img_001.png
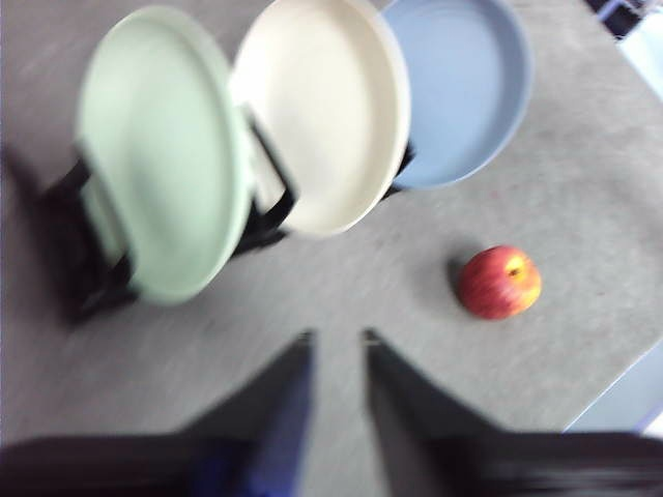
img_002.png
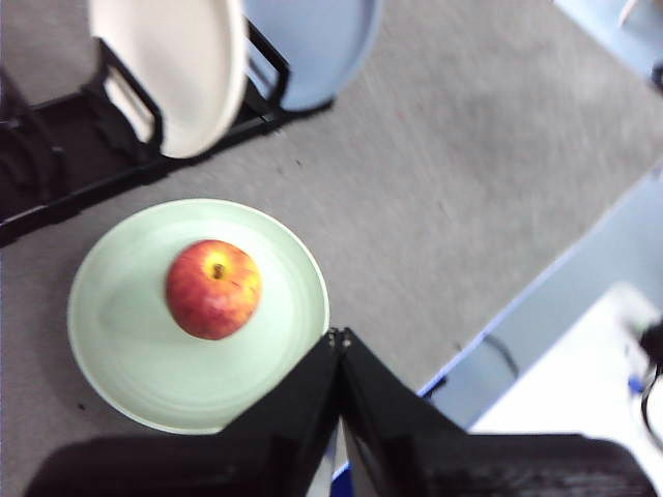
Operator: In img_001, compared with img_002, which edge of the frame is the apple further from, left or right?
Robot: Left
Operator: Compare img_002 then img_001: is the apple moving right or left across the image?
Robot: Right
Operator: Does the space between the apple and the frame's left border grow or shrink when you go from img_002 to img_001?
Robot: Grow
